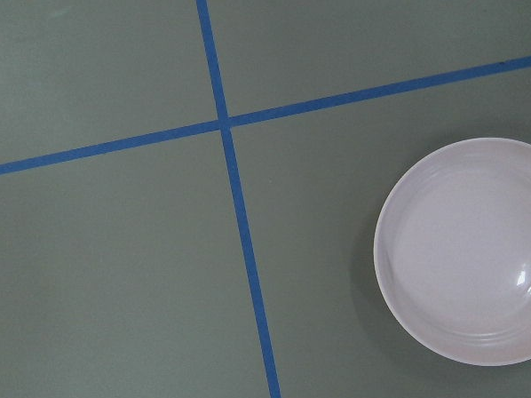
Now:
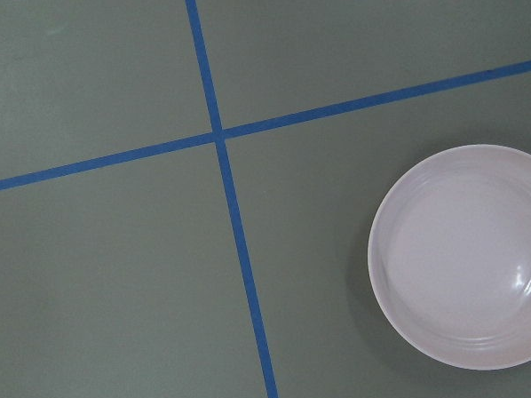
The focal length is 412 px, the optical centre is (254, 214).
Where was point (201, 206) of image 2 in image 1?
[205, 195]
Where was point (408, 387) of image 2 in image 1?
[411, 382]
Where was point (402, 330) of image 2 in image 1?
[406, 323]
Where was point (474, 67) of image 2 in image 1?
[485, 59]
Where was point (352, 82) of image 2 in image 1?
[361, 72]
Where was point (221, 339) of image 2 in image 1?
[223, 330]
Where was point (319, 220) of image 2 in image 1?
[324, 212]
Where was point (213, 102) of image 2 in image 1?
[219, 89]
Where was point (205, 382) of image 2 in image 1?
[206, 373]
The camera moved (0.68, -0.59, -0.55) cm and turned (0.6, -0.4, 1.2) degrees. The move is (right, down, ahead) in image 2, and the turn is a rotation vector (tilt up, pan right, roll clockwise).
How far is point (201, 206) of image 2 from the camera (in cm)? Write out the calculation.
Same point in image 1: (205, 195)
Lens distortion: small
Without the rotation = (205, 195) rotated by (-0.6, 0.4, -1.2) degrees = (208, 200)
Disparity in x = 208 − 201 = 7 px, too small to triangulate
Estimated depth ≈ 40.7 cm
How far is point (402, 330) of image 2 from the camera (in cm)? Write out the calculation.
Same point in image 1: (406, 323)
Lens distortion: small
Without the rotation = (406, 323) rotated by (-0.6, 0.4, -1.2) degrees = (412, 325)
Disparity in x = 412 − 402 = 10 px
Pixels from centre = 412 − 254 = 158 px
Depth = (focal length × move right − pixels from centre × move ahead) / disparity = (412 × 0.68 − 158 × (-0.55)) / 10 = (280.16 − (-86.9)) / 10 = 367.06 / 10 = 36.7 cm
